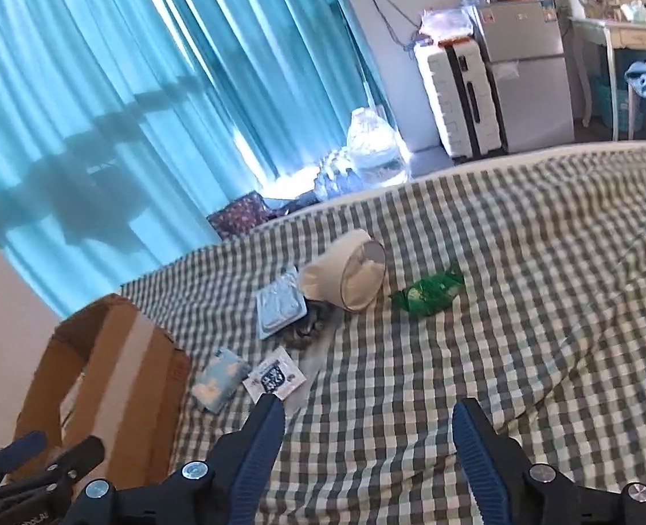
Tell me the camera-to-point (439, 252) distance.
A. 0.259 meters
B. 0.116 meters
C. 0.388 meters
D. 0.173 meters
C
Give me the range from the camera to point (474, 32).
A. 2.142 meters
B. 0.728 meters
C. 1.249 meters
C
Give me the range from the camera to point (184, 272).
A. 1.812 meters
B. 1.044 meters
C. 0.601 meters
C
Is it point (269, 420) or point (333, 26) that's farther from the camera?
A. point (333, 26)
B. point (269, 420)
A
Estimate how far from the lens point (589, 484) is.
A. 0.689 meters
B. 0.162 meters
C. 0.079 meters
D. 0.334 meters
B
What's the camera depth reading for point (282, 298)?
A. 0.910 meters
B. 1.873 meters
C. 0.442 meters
C
